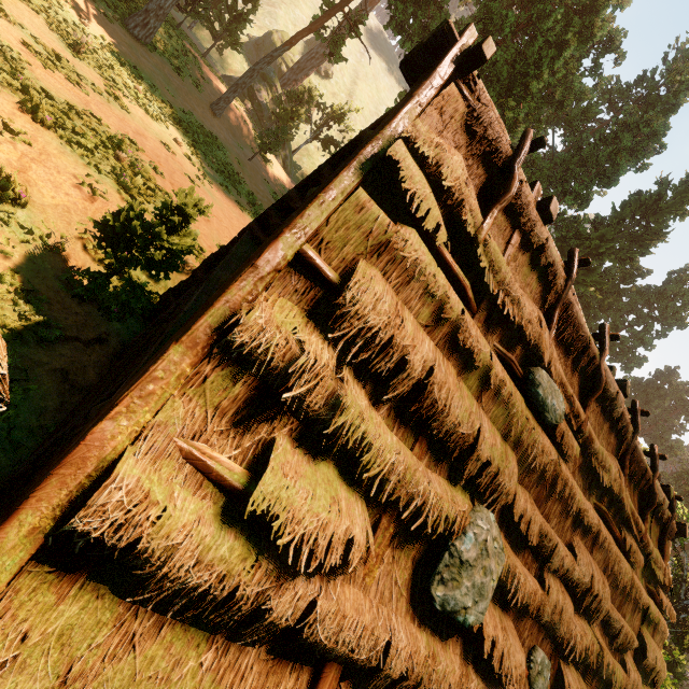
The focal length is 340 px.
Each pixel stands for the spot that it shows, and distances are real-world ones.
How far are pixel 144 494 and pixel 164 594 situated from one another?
56cm

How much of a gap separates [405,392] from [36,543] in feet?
8.22

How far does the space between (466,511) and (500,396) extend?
1283mm

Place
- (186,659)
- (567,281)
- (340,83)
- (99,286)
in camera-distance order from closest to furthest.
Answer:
(186,659) → (567,281) → (99,286) → (340,83)

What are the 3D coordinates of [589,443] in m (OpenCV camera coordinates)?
(3.92, 1.58, 5.52)

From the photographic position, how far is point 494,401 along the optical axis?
12.4ft

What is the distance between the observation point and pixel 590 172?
36.6 meters

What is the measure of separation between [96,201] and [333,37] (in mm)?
24710

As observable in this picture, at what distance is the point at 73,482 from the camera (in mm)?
1545

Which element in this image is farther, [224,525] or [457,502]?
[457,502]

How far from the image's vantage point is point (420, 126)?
10.9 ft

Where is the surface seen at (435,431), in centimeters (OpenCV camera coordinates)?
(83, 80, 316)

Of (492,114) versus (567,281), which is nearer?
(492,114)

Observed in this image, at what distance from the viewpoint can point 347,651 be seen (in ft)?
7.48

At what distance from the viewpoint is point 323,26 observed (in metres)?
23.3

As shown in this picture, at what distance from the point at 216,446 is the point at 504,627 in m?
3.62

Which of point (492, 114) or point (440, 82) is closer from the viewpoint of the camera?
point (440, 82)

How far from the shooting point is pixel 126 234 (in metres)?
6.75

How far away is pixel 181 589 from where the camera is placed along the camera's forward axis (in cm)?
186

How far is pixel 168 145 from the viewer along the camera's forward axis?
1532 cm

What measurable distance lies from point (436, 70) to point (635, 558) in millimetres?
8645

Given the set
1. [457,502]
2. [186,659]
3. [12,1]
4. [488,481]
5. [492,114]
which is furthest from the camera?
[12,1]

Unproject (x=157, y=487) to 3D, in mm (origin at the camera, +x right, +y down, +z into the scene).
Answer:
(-921, 703, 1698)
